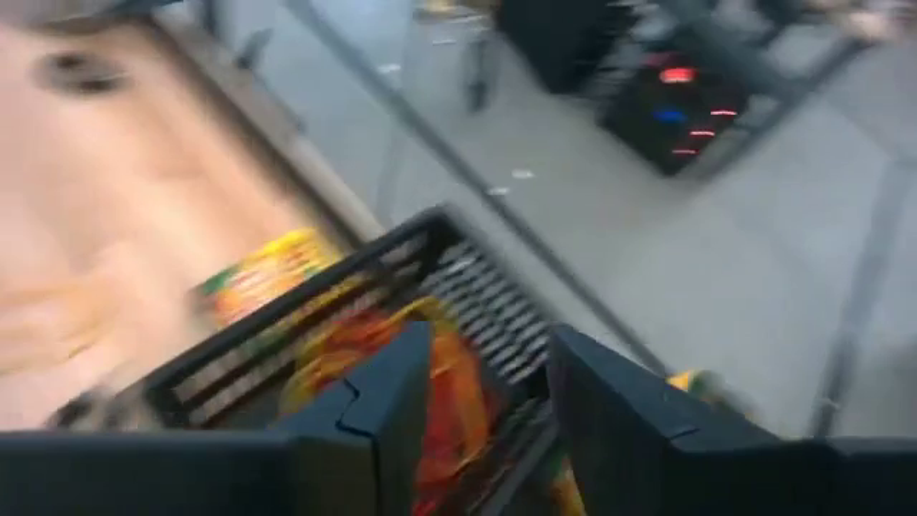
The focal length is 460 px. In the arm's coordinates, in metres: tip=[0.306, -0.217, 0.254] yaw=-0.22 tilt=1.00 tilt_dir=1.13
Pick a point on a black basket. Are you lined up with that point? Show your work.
Black basket: pixel (211, 389)
Going straight down, the gripper lands at: (344, 496)
Error right in the picture ~ -0.074 m
Error up in the picture ~ 0.012 m
Picture right, in the arm's axes = (cos(yaw), sin(yaw)) = (cos(-0.22), sin(-0.22)) = (0.976, -0.218)
Picture up, in the arm's axes = (-sin(yaw), cos(yaw)) = (0.218, 0.976)
Move = error right * picture right + error up * picture up = -0.074 * (0.976, -0.218) + 0.012 * (0.218, 0.976) = (-0.070, 0.028) m
New position = tip + move = (0.306, -0.217) + (-0.070, 0.028) = (0.236, -0.189) m
Length of the move = sqrt((-0.070)**2 + 0.028**2) = 0.075 m
Lined up (within 0.02 m)? 0.075 >= 0.02, so no
